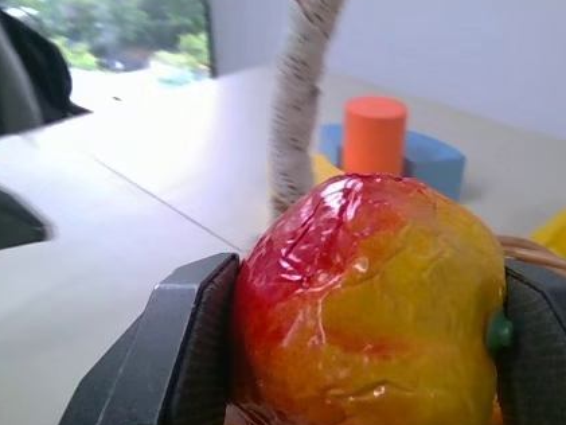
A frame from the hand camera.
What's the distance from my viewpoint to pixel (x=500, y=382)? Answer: 8.7 cm
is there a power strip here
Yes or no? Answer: No
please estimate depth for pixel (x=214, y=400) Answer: 7.9 cm
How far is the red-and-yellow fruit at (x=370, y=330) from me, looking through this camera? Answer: 7.4 cm
